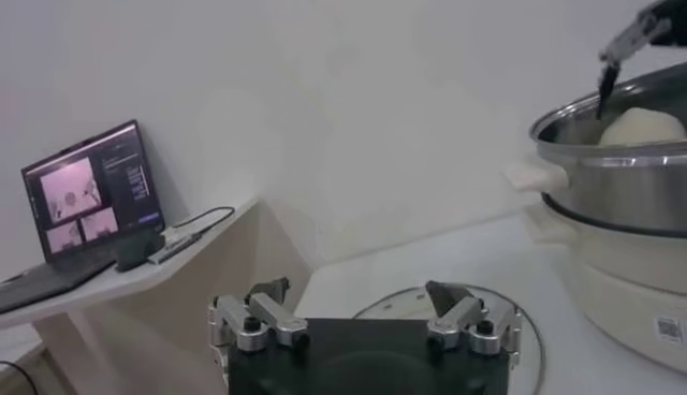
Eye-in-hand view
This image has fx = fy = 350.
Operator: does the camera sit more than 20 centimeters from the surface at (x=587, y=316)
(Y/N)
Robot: Y
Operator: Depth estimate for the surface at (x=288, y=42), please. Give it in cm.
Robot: about 68.6 centimeters
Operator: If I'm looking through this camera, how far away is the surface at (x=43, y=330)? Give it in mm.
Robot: about 955 millimeters
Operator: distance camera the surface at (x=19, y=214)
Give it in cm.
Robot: about 92.9 centimeters
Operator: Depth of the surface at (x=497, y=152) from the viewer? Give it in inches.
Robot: about 26.2 inches
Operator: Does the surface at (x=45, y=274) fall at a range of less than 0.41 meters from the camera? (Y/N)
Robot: N
